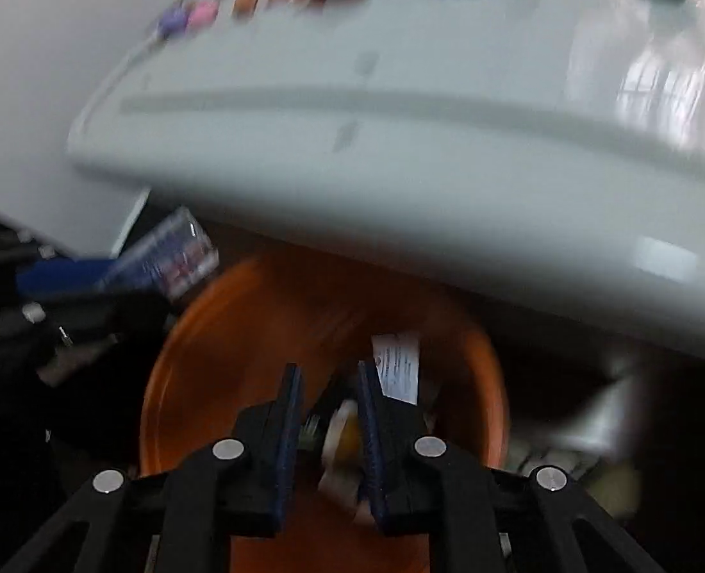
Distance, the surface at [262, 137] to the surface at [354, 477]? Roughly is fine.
Around 33 cm.

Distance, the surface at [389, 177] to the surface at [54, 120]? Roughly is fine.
Around 64 cm.

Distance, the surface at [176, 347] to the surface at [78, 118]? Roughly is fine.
Around 28 cm.

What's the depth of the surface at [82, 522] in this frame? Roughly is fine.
Around 5 cm.

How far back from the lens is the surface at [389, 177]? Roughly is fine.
Around 16 cm.

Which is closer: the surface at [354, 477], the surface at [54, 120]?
The surface at [354, 477].

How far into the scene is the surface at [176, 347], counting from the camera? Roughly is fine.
Around 26 cm.

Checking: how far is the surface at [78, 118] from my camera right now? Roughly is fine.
Around 31 cm.

